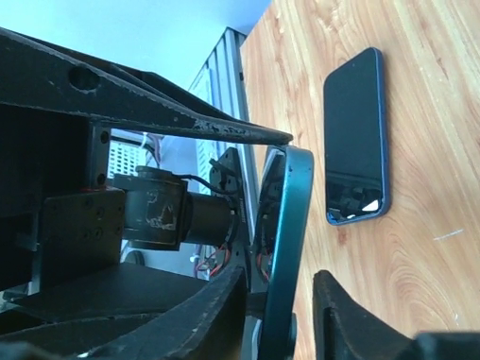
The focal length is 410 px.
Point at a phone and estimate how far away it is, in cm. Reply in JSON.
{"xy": [355, 128], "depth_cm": 35.1}
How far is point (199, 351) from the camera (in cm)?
8.1
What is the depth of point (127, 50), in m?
0.620
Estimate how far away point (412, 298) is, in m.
0.292
